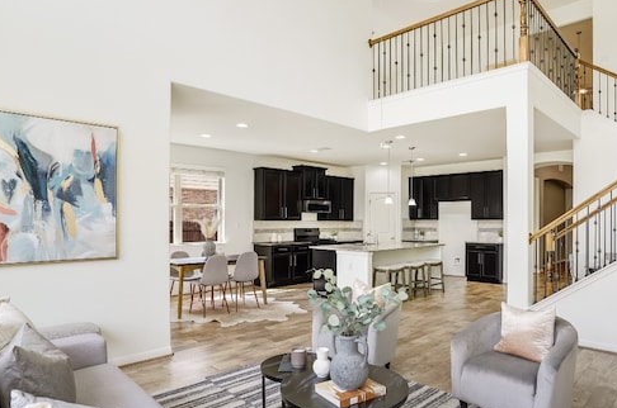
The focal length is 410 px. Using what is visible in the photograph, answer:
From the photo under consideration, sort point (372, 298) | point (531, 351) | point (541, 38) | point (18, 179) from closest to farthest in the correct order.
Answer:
point (372, 298)
point (531, 351)
point (18, 179)
point (541, 38)

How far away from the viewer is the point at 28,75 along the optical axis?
11.1 ft

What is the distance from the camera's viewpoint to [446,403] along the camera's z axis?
2921mm

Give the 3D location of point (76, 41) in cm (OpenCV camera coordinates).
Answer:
(-193, -136, 359)

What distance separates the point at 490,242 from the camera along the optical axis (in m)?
8.69

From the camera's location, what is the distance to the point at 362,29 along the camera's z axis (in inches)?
239

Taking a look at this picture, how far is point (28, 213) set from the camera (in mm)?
3360

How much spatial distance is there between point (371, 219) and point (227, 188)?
362 cm

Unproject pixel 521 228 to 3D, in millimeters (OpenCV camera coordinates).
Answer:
(2316, 270, 4244)

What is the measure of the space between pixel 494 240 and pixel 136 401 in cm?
842

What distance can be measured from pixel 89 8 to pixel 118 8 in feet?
0.80

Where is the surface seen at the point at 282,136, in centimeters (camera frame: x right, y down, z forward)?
(-40, -107, 650)

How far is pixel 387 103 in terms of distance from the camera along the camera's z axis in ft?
19.0

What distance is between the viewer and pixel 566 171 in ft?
31.0

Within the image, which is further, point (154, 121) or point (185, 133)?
point (185, 133)

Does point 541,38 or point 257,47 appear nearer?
point 257,47

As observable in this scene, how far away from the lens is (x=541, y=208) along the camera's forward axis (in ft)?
31.7

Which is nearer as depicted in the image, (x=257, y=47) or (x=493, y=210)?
(x=257, y=47)

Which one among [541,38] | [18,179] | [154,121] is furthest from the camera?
[541,38]

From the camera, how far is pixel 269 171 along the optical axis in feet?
27.8

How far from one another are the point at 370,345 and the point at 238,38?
3.50 m

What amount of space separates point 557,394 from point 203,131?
5554 mm

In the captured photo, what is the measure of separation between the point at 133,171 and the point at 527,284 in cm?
416
